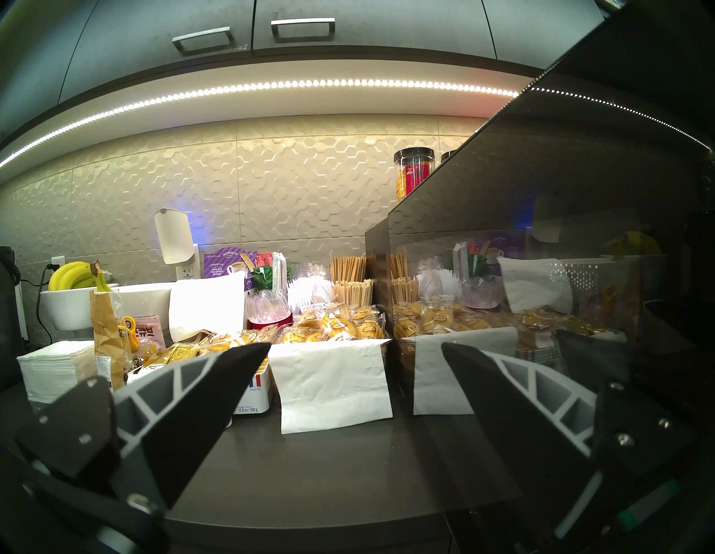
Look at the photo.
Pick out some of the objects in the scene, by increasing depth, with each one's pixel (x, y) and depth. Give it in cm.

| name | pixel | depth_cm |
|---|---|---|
| brown paper bag | [112, 352] | 39.0 |
| white paper napkin | [326, 385] | 39.1 |
| wrapped pastry | [332, 326] | 45.9 |
| wrapped pastry | [293, 334] | 47.4 |
| wrapped pastry | [369, 329] | 47.6 |
| wrapped pastry | [309, 319] | 51.3 |
| wrapped pastry | [359, 315] | 53.6 |
| white paper napkin | [216, 304] | 57.0 |
| clear jar black lid | [417, 151] | 60.3 |
| purple snack bag | [217, 263] | 74.2 |

